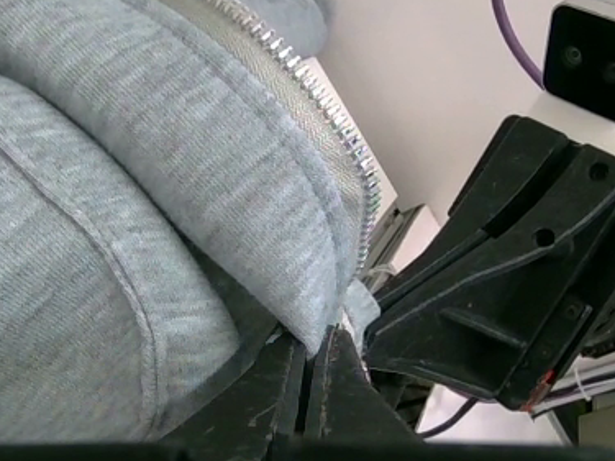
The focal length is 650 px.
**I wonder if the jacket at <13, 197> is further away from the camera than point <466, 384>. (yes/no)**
No.

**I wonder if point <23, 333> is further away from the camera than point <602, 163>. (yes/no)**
No.

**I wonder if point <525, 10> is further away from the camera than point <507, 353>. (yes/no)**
Yes.

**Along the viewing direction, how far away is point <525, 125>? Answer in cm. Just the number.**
25.3

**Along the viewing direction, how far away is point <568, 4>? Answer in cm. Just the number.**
25.0

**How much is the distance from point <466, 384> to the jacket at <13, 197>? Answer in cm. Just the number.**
17.2

